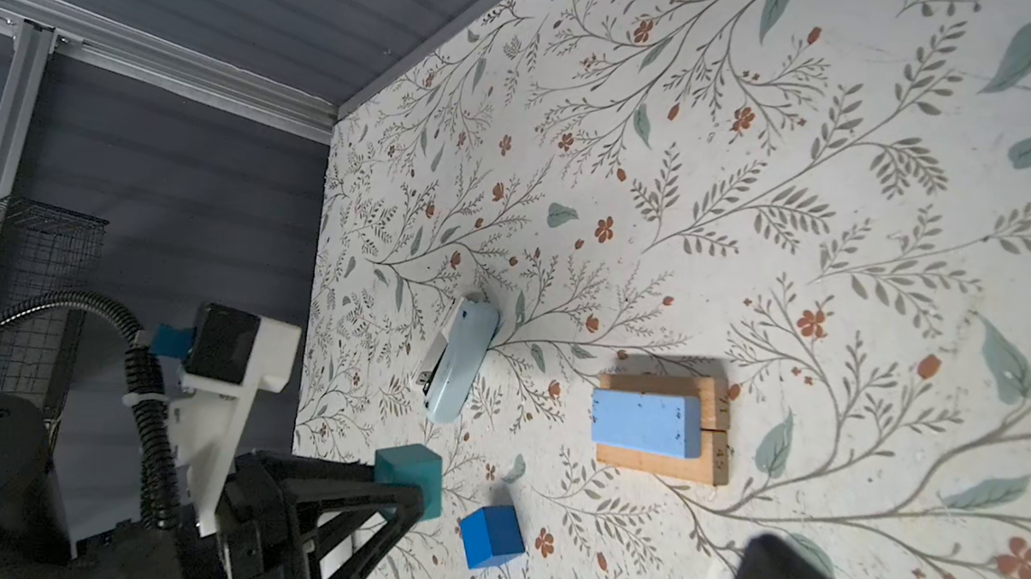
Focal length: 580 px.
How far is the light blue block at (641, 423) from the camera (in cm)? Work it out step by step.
Physical size: about 6.0 cm
Endpoints: (593, 419), (700, 428)
Apparent size = sqrt((700 - 593)^2 + (428 - 419)^2) = 107 px
Distance from the camera = focal length * physical size / apparent size = 580 * 6.0 / 107 = 32.5 cm
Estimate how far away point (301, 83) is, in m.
0.850
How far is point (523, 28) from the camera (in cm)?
51.4
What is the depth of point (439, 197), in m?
0.573
